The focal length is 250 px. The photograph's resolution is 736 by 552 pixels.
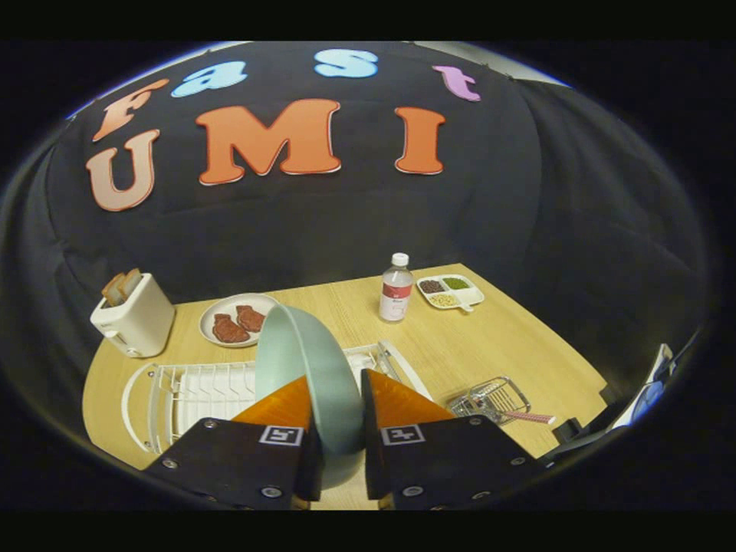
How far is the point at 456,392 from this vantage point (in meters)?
0.387

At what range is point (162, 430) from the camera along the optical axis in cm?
23.4

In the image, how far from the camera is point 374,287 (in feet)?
2.178

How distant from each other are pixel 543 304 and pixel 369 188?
35.60 inches

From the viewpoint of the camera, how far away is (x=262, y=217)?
58.1cm

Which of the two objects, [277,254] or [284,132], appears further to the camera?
[277,254]

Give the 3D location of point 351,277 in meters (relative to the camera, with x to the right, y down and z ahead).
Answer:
(-0.049, 0.006, 0.753)

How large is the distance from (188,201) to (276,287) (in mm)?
384

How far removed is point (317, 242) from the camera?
26.10 inches

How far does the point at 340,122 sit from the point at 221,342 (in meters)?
0.643

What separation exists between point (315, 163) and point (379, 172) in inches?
6.57

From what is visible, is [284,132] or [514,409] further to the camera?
[284,132]

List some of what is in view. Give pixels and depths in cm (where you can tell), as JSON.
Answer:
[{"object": "bottle", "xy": [396, 290], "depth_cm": 47.3}, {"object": "pale green plate", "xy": [306, 369]}, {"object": "pink-handled spoon", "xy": [529, 417]}]

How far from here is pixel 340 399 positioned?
3.89 inches

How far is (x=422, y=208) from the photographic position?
69.2cm

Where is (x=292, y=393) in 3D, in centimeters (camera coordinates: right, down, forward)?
(-3.5, 6.6, 10.5)

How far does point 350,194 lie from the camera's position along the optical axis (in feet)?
2.019

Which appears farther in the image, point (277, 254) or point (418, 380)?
point (277, 254)
